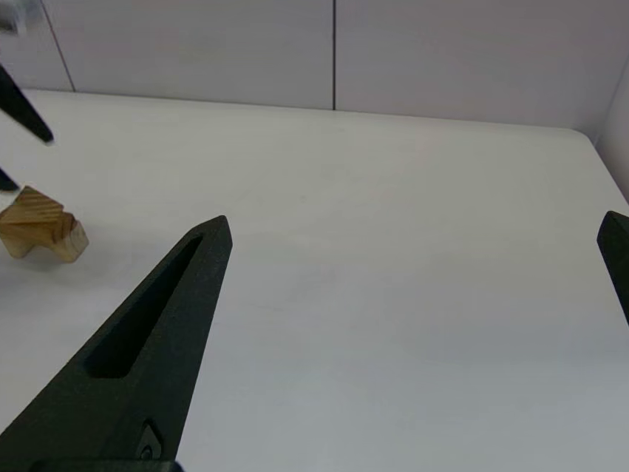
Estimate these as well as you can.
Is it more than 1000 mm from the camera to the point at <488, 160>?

no

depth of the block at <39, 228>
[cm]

Looks like 44.5 cm.

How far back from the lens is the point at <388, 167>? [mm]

596 mm, roughly.

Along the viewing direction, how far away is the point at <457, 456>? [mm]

About 299 mm from the camera.

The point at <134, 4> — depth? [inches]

25.6 in, roughly.

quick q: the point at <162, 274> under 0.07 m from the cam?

no

